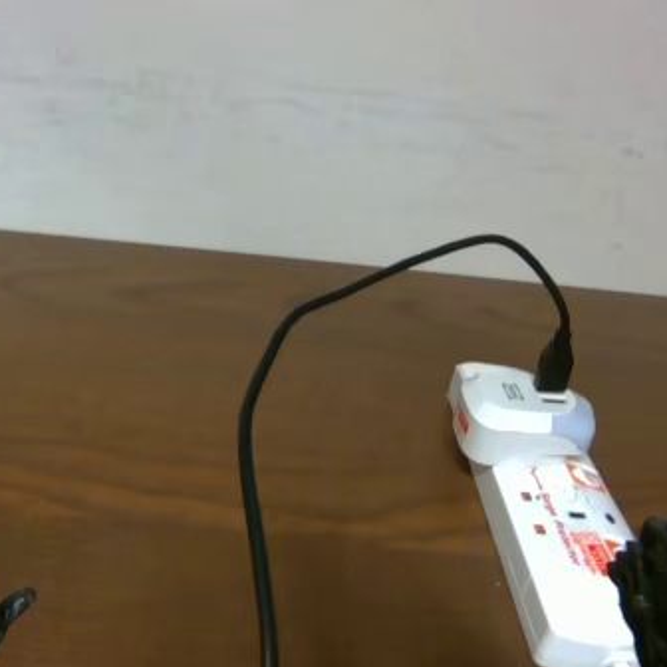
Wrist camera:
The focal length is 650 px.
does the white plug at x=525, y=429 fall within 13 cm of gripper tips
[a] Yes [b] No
[b] No
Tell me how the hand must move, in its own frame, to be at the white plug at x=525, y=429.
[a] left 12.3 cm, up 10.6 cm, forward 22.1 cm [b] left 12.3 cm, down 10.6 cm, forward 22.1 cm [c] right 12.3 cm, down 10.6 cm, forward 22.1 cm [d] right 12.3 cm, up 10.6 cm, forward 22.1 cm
[c] right 12.3 cm, down 10.6 cm, forward 22.1 cm
